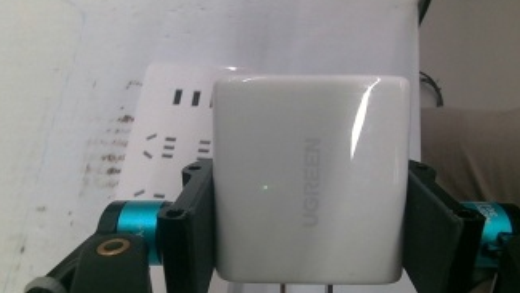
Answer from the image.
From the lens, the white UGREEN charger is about 3.5 inches away.
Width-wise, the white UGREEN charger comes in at 1.9 inches.
